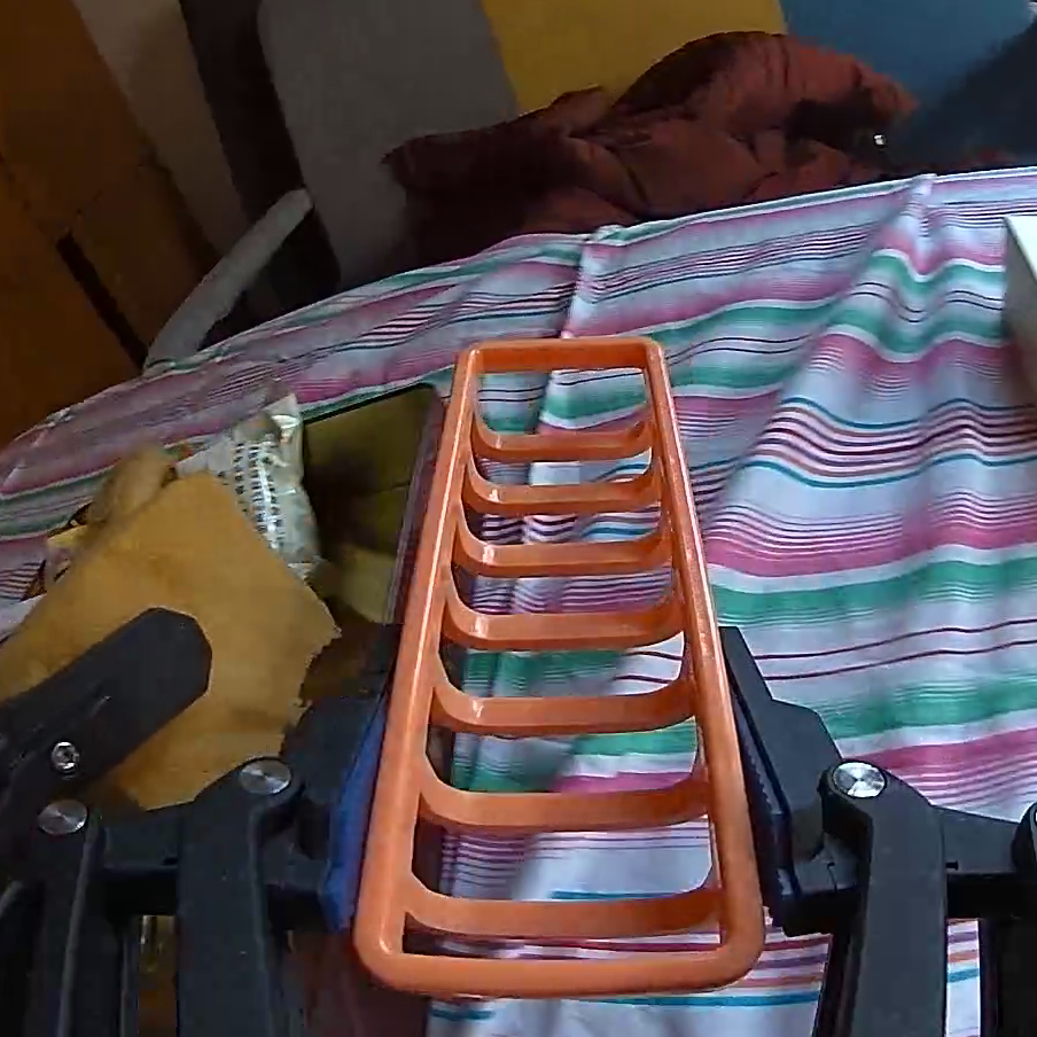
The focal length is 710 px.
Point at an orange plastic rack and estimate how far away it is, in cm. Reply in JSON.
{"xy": [391, 901], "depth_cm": 6.9}
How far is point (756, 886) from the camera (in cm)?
6.9
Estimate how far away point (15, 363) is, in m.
0.916
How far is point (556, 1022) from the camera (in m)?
0.141
